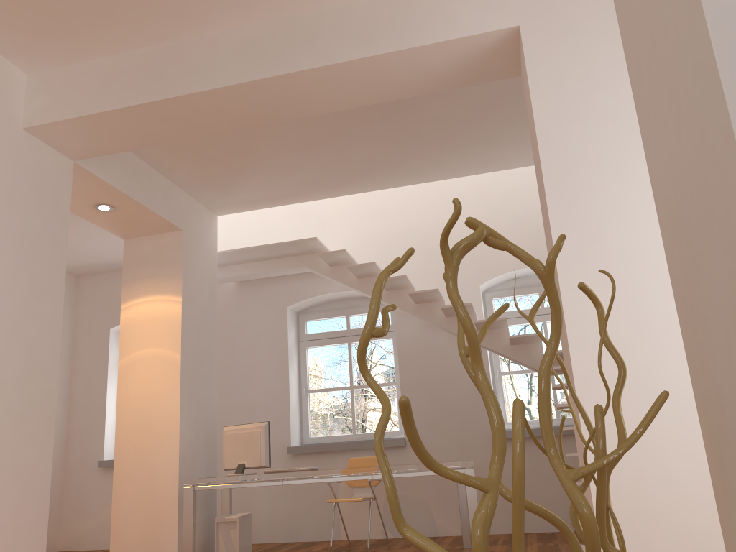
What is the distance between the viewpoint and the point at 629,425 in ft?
9.18

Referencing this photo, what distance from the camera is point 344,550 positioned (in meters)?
6.02

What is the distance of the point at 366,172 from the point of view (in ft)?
19.6

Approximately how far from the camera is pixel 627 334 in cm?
290

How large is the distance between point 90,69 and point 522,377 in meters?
6.70

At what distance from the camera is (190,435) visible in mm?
5670

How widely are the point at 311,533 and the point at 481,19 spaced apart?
5531 millimetres

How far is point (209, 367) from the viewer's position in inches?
243

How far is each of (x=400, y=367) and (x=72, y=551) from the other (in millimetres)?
4416

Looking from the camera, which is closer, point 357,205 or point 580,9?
point 580,9

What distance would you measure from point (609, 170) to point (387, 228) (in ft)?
15.0

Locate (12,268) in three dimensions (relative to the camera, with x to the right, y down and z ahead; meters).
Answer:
(-2.16, -0.05, 3.88)

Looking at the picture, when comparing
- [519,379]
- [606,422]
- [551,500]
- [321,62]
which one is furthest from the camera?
[519,379]

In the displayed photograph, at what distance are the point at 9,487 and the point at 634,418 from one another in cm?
338

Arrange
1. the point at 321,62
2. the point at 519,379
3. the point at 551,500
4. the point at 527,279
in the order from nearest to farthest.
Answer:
1. the point at 321,62
2. the point at 551,500
3. the point at 527,279
4. the point at 519,379

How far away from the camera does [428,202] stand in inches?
297

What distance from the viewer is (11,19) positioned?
3.71m

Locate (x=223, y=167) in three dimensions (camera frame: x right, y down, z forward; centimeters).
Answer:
(-129, -97, 569)

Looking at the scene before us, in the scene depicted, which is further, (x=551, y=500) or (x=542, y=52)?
(x=551, y=500)

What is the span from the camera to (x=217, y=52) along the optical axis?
3885mm

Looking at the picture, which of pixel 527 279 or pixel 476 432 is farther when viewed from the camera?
pixel 527 279

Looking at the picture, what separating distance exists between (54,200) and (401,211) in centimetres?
414

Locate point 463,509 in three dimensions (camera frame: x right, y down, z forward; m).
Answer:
(0.85, 2.09, 5.69)
